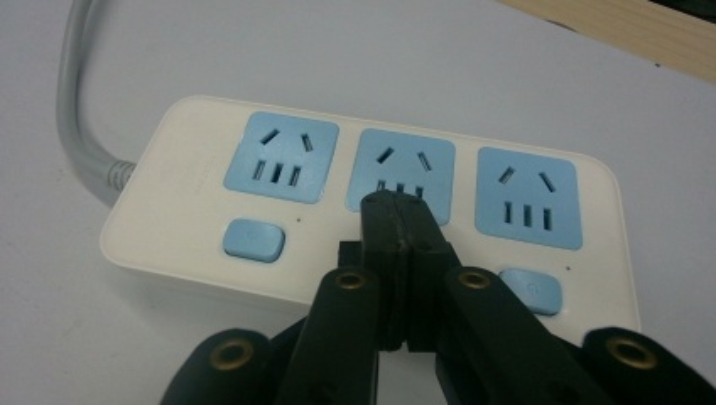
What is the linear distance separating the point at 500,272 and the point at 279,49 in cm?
15.9

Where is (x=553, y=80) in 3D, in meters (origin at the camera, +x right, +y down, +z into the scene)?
(0.101, -0.063, 0.189)

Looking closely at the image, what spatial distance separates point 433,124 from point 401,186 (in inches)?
2.46

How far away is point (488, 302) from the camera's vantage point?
0.065 m

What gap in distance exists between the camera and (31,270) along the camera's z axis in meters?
0.139

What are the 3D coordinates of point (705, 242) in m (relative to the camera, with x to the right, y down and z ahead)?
(0.140, 0.016, 0.147)

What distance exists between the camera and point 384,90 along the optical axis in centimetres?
18.4

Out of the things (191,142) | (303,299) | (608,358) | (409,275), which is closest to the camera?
(608,358)

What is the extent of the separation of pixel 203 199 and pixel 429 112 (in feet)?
0.366

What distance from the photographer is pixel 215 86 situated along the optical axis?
0.604 feet

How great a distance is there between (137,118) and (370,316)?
166 millimetres

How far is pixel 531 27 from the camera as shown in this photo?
207 mm

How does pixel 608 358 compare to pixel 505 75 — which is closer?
pixel 608 358

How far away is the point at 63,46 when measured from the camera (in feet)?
0.636

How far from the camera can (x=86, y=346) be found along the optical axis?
12.7 cm

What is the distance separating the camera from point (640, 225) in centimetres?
15.1

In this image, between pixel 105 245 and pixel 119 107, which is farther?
pixel 119 107

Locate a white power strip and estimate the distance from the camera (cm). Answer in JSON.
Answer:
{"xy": [254, 245], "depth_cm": 11.2}
